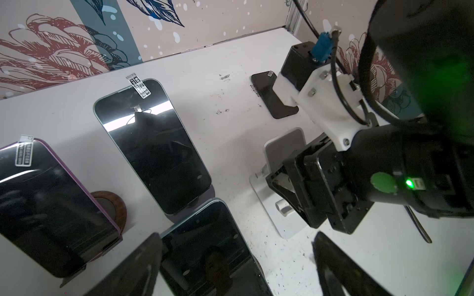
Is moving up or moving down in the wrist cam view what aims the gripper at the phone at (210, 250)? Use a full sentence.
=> To aim directly at the phone at (210, 250), the end effector must shift, in its own camera frame, down.
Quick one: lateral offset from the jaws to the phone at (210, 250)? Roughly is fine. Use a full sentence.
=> The lateral move that lines the hand up with the phone at (210, 250) is 0.02 m left.
